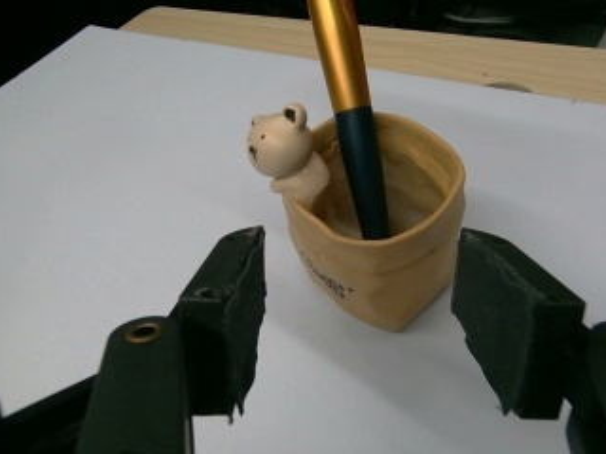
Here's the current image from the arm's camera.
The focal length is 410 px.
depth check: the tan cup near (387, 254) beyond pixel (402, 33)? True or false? False.
